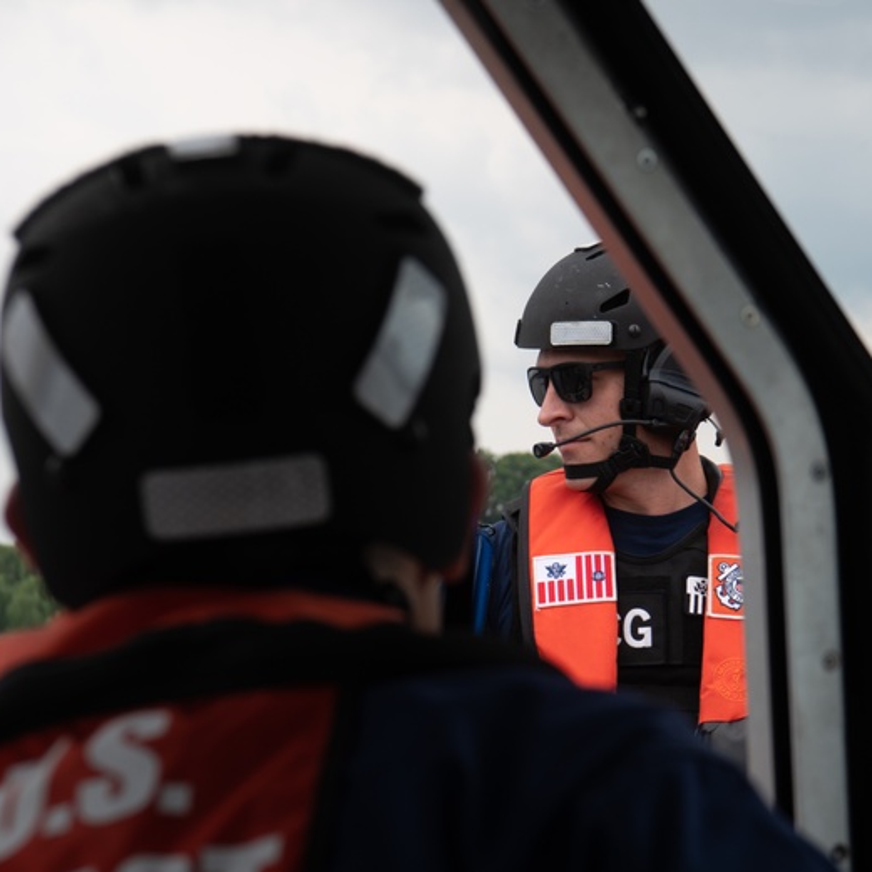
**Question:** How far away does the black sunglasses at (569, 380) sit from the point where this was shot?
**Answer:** 3.23 meters

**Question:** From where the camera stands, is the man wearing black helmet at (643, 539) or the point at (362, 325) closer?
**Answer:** the point at (362, 325)

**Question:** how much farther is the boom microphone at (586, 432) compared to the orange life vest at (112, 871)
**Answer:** 1.50 meters

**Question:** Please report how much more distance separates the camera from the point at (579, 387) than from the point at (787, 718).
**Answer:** 0.95 meters

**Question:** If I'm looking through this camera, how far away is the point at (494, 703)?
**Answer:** 1.67 meters

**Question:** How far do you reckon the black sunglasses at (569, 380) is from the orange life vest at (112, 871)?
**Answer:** 1.65 meters

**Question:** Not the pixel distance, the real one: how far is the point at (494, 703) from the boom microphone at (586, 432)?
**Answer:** 1.49 meters

